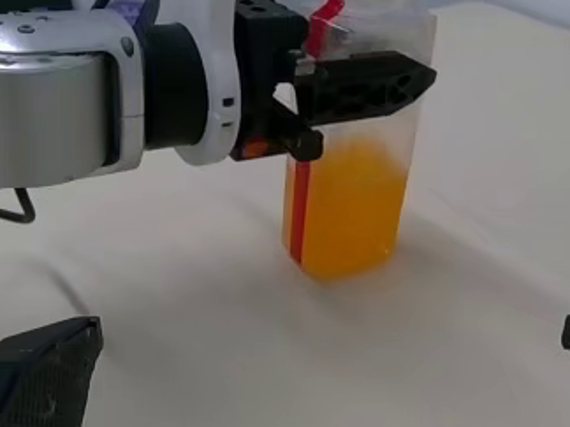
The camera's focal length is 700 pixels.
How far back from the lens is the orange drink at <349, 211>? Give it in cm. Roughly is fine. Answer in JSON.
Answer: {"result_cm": 35}
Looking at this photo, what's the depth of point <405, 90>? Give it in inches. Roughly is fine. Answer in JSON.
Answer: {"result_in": 12}
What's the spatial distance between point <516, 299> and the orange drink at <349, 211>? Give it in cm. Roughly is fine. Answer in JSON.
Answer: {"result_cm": 9}
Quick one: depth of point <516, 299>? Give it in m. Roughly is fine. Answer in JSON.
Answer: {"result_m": 0.34}
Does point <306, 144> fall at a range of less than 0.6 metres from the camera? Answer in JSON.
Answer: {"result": true}
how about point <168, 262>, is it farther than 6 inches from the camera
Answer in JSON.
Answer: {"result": true}
